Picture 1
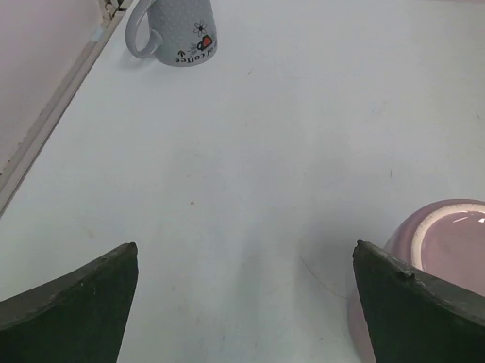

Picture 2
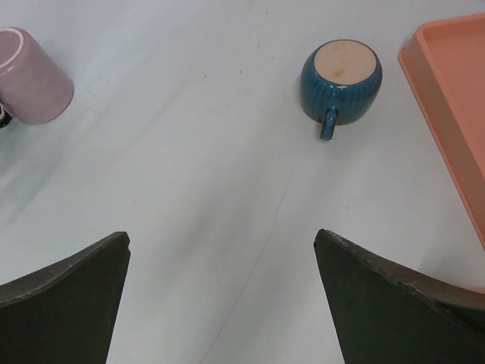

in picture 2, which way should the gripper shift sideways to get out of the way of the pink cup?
Right.
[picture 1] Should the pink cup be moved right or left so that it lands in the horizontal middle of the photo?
Left.
